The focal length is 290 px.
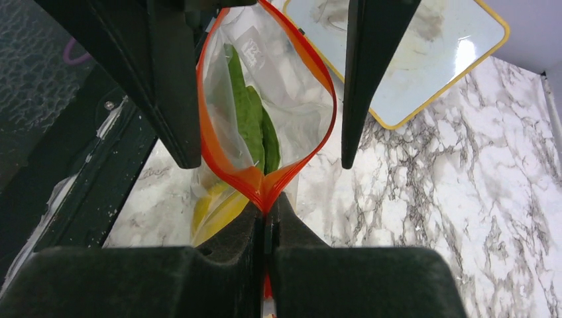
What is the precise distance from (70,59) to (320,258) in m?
0.514

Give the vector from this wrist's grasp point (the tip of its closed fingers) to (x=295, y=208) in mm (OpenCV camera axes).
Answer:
(24, 47, 248)

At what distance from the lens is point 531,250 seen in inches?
17.93

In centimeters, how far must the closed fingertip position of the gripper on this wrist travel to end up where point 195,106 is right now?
6.0

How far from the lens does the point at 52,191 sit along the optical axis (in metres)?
0.336

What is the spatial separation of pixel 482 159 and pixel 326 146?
0.975 ft

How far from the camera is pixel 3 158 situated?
0.339 metres

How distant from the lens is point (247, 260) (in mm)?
64

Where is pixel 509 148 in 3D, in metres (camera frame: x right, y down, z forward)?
(0.429, -0.025, 0.539)

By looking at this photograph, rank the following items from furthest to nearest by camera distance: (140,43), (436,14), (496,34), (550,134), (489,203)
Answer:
(550,134) → (489,203) → (436,14) → (496,34) → (140,43)

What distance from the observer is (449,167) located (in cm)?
48.8

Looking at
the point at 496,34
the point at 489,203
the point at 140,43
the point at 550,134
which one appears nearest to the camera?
the point at 140,43

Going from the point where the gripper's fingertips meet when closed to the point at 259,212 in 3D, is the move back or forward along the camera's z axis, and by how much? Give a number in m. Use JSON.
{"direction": "back", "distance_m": 0.037}

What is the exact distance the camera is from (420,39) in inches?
16.97

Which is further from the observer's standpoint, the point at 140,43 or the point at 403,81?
the point at 403,81

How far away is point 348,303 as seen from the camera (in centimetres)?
3.0

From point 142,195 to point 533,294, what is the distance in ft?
1.888

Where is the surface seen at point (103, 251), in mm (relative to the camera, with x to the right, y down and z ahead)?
(-22, 11, 34)

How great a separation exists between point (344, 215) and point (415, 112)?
19.5 cm

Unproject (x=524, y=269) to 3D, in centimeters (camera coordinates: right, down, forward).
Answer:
(37.3, 16.7, 43.8)

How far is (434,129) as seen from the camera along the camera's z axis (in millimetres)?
515

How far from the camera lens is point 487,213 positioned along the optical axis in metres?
0.466

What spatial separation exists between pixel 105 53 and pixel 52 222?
32.4cm

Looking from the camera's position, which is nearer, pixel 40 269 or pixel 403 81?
pixel 40 269

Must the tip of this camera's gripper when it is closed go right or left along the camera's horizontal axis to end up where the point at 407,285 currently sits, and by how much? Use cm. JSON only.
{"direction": "right", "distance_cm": 2.0}

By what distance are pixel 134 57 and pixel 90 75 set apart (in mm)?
389

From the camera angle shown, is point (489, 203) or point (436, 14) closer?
point (436, 14)
